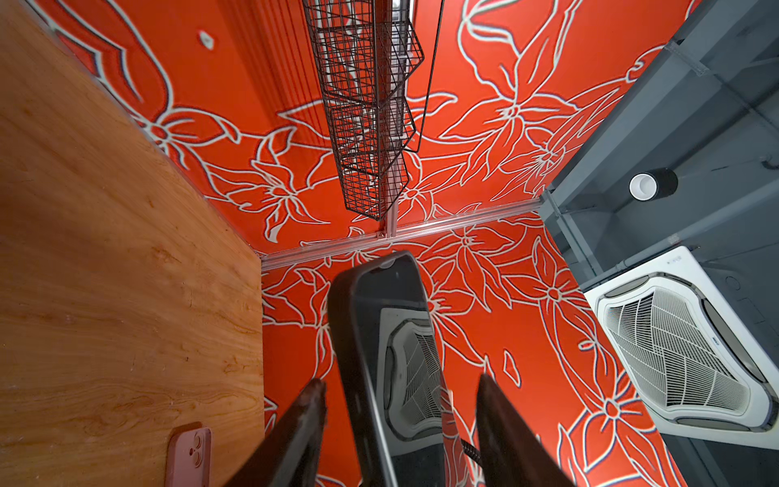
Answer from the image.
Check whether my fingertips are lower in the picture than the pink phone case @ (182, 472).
no
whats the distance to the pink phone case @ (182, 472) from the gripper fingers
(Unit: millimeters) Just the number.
435
